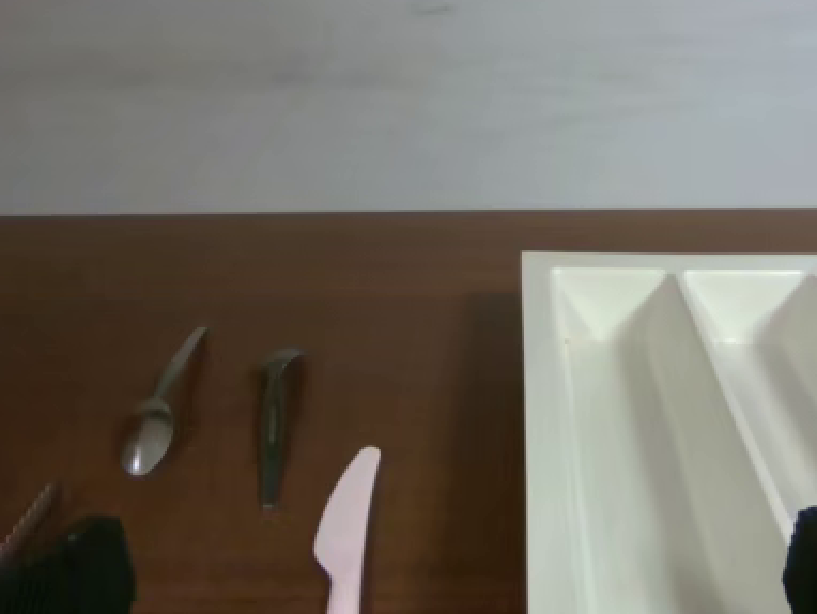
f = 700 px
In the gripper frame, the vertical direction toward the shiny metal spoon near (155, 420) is down.
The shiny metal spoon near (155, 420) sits 0.317 metres from the gripper's fingertips.
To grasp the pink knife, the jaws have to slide left.
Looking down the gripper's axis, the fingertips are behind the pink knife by 0.157 metres.
